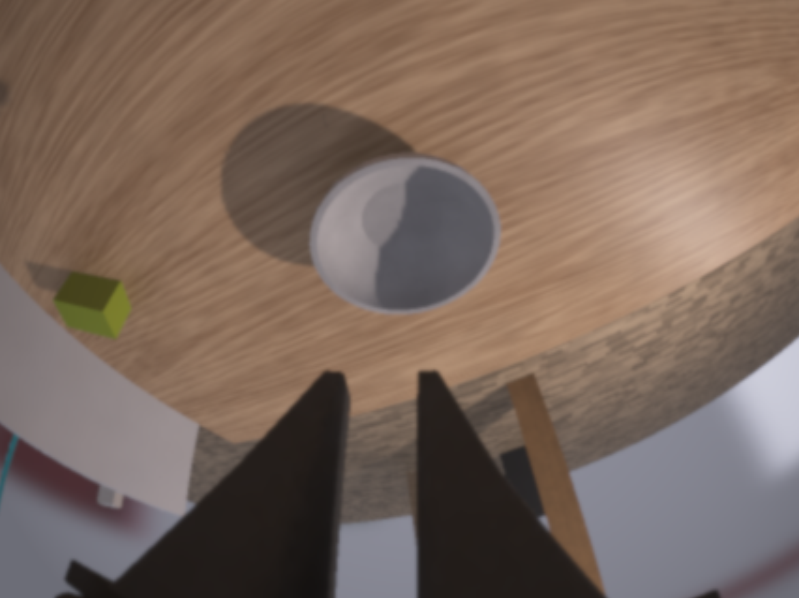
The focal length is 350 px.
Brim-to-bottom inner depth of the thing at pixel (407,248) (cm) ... 2.9
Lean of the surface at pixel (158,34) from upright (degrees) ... 90
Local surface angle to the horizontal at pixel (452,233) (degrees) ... 30
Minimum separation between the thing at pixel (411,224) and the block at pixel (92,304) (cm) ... 18.2
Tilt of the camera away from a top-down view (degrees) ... 45
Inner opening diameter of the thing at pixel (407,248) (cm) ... 9.7
